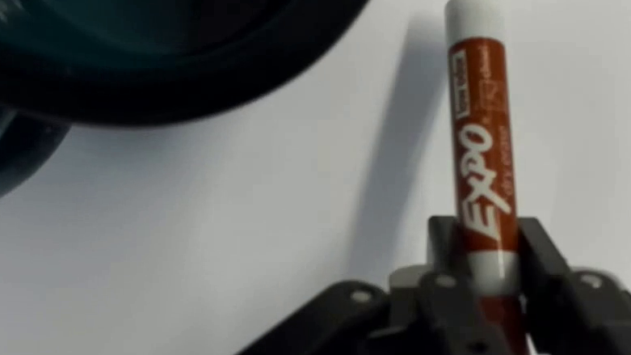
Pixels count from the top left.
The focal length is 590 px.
**In this image, is point (619, 204) over 5 inches away from the camera?**
Yes

**Assess if the marker at pixel (485, 150) is at a larger distance from the camera than point (88, 352).**
No

**Need depth of point (254, 172) from the camera. Use a full sentence.**
In this image, the depth of point (254, 172) is roughly 8.0 inches.

**how about point (224, 353), is it farther than 20 inches from the camera**
No

**Guess how far point (39, 172) is from the lens. Use a full sentence.**
In this image, the depth of point (39, 172) is roughly 7.7 inches.

**Tell me the distance from the camera to point (228, 252). Use a full sentence.**
Judging by eye, point (228, 252) is 8.1 inches from the camera.

